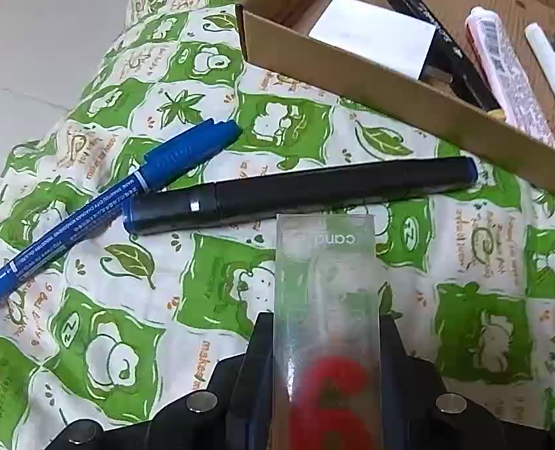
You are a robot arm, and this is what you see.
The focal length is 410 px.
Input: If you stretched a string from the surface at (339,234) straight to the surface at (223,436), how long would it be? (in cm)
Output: about 6.9 cm
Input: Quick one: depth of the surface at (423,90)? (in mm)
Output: about 158 mm
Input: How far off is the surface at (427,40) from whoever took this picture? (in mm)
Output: about 172 mm
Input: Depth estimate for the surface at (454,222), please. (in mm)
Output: about 160 mm
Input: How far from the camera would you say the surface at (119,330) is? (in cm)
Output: about 13.2 cm
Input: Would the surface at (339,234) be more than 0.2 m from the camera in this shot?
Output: no
